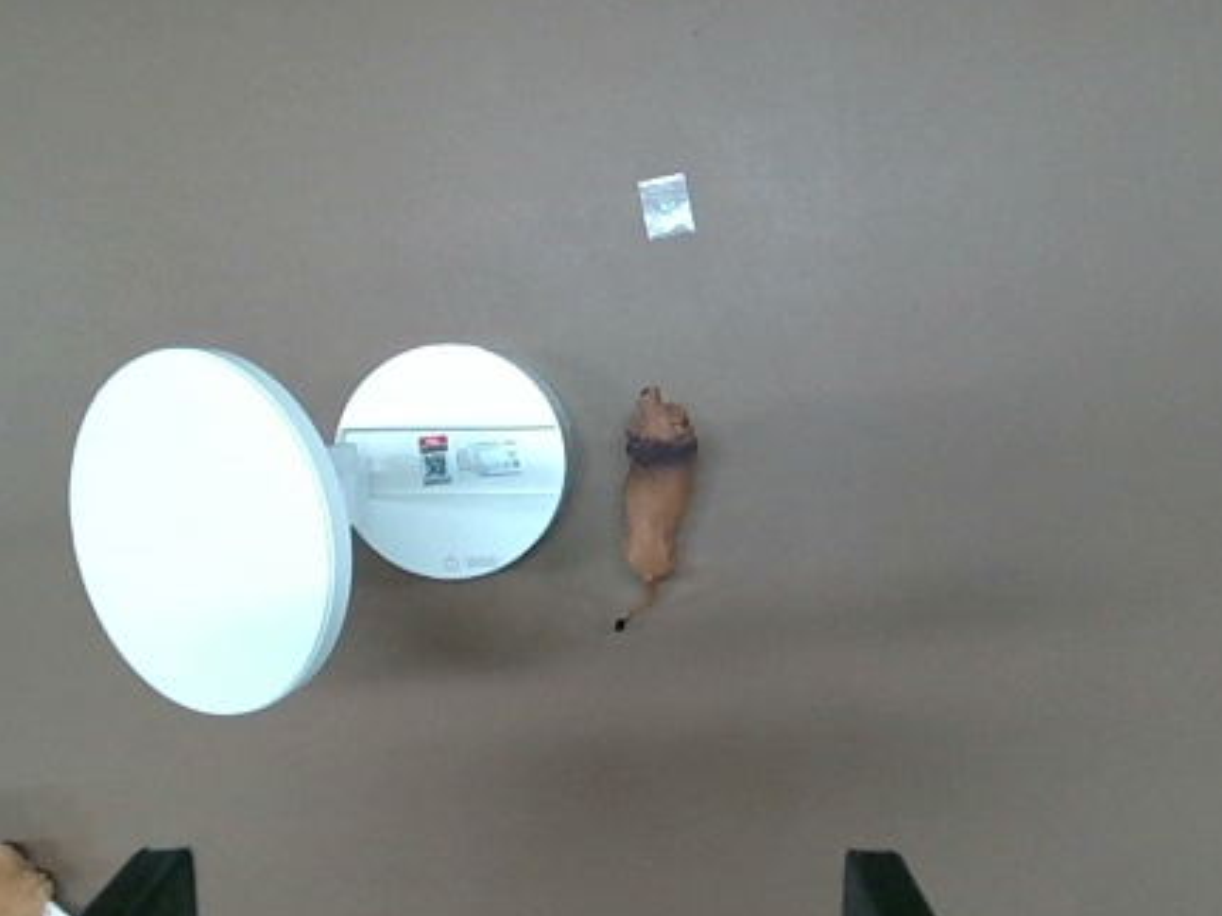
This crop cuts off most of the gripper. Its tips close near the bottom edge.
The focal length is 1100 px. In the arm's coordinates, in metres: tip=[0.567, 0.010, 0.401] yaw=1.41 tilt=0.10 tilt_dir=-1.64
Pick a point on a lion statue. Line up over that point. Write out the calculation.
Lion statue: at (656, 503)
Where the gripper would land: (651, 518)
Gap right in the picture ≈ 0.003 m
Gap up in the picture ≈ 0.008 m
Picture right, in the arm's axes = (cos(yaw), sin(yaw)) = (cos(1.41), sin(1.41)) = (0.160, 0.987)
Picture up, in the arm's axes = (-sin(yaw), cos(yaw)) = (-0.987, 0.160)
Move = gap right × picture right + gap up × picture up = 0.003 × (0.160, 0.987) + 0.008 × (-0.987, 0.160) = (-0.007, 0.004) m
Target = tip + move = (0.567, 0.010) + (-0.007, 0.004) = (0.560, 0.014) m
Length of the move = √((-0.007)² + 0.004²) = 0.008 m
Lined up already (within 0.02 m)? 0.008 < 0.02, so yes
